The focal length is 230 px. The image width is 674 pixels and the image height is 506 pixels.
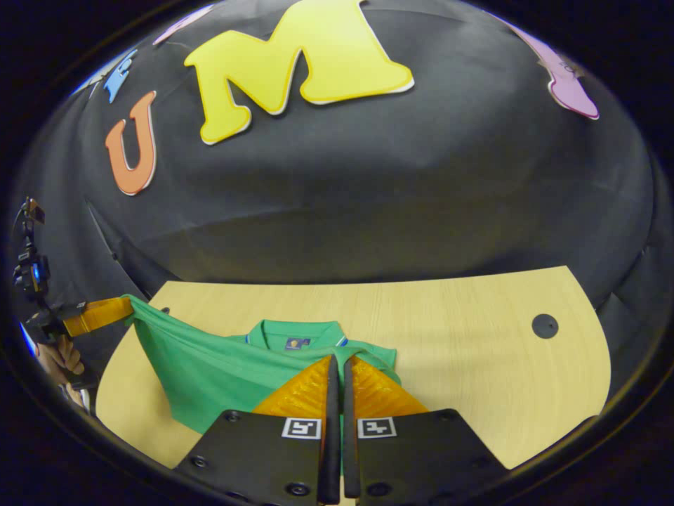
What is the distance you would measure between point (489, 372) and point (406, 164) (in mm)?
340

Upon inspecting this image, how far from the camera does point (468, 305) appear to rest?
1.060 ft

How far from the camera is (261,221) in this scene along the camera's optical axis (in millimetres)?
385

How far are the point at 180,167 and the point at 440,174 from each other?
1.532 ft

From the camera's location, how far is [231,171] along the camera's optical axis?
1.091ft

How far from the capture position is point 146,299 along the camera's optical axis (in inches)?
22.89

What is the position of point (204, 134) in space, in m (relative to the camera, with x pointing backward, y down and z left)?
(-0.295, -0.237, 0.232)

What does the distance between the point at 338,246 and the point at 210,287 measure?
1.288ft

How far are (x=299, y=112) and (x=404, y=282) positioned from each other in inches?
14.57

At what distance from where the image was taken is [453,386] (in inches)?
8.47

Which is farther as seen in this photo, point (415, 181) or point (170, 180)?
point (170, 180)

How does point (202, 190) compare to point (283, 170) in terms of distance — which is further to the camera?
point (202, 190)

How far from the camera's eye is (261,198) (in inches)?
13.98

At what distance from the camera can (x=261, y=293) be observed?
1.558 feet

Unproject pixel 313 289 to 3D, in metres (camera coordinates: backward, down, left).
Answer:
(-0.454, 0.083, 0.048)

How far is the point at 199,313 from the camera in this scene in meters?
0.456

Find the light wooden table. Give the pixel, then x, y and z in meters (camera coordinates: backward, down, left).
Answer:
[450,337], at (-0.284, 0.141, -0.168)

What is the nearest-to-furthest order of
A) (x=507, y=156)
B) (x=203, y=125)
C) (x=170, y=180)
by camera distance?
(x=507, y=156) → (x=203, y=125) → (x=170, y=180)
